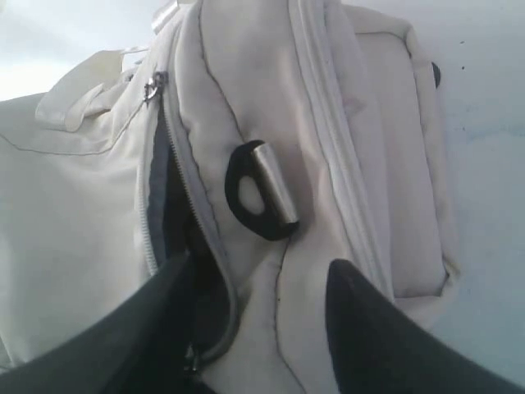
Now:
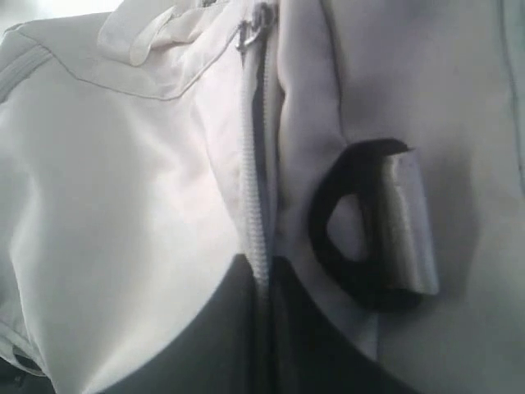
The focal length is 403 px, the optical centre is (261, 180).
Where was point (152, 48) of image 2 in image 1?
[86, 116]
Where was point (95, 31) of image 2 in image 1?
[32, 109]
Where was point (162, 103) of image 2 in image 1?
[98, 155]
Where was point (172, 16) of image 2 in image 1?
[102, 90]
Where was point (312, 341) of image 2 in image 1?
on the gripper
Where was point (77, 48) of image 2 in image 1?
[17, 124]
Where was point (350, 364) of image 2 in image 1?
on the gripper
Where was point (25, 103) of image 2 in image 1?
out of view
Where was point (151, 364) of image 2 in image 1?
on the gripper
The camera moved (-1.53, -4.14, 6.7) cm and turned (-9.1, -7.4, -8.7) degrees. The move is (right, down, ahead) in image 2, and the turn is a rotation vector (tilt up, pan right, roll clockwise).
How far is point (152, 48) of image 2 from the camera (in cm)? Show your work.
In image 1: (86, 116)
Lens distortion: small
With the camera's turn undone = (86, 116) rotated by (9.1, 7.4, 8.7) degrees = (155, 31)
Disparity in y = 31 - 48 = -17 px
Pixels from centre = 31 - 180 = -149 px
Depth = (focal length * move down - pixels from centre * move ahead) / disparity = (403 * (-4.14) - (-149) * 6.7) / (-17) = (-1668.42 - (-998.3)) / (-17) = -670.12 / (-17) = 39.4 cm
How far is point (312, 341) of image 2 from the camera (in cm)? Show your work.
In image 1: it moves with the camera, so can't triangulate
Estimated depth ~ 7.5 cm
